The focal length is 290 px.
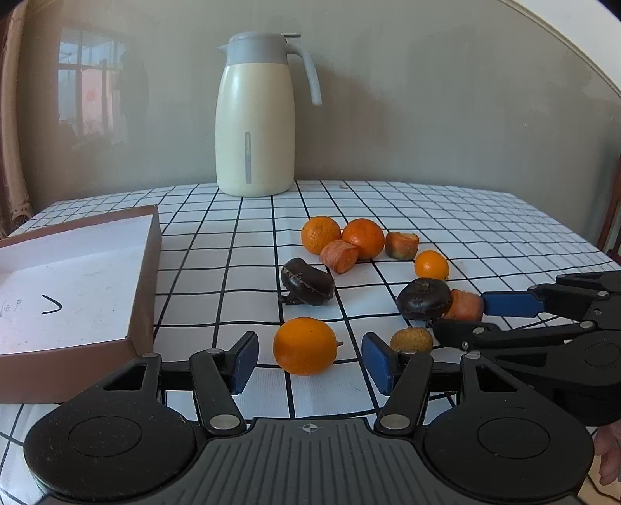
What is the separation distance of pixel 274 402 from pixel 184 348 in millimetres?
74

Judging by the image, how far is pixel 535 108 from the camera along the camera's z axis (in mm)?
526

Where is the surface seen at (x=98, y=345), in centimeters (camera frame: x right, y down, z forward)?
(-10.5, 3.8, 11.2)

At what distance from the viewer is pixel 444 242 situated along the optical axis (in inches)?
13.40

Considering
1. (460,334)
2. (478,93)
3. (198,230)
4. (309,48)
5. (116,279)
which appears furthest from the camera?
(478,93)

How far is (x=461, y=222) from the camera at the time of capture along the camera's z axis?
1.339 feet

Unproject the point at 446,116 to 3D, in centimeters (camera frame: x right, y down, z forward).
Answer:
(30.7, -34.0, 53.5)

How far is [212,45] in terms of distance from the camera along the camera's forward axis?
409 mm

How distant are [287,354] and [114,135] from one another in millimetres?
592

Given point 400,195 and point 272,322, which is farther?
point 400,195

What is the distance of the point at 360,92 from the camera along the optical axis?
49.7cm

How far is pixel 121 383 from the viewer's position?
74mm

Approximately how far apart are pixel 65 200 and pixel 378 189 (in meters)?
0.71

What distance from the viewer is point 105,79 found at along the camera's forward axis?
0.39 meters

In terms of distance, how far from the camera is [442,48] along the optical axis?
1.478ft

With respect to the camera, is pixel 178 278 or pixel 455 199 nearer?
pixel 178 278

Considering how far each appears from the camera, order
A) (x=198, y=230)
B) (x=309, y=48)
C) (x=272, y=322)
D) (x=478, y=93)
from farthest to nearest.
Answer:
(x=478, y=93), (x=309, y=48), (x=198, y=230), (x=272, y=322)

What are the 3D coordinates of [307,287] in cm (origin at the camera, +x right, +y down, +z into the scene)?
(-0.2, 1.4, 20.7)

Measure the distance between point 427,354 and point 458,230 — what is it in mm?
345

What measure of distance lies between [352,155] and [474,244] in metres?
0.32

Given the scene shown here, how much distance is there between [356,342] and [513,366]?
0.11 metres

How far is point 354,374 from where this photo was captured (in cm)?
17.0

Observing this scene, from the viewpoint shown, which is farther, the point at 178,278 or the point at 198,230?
the point at 198,230
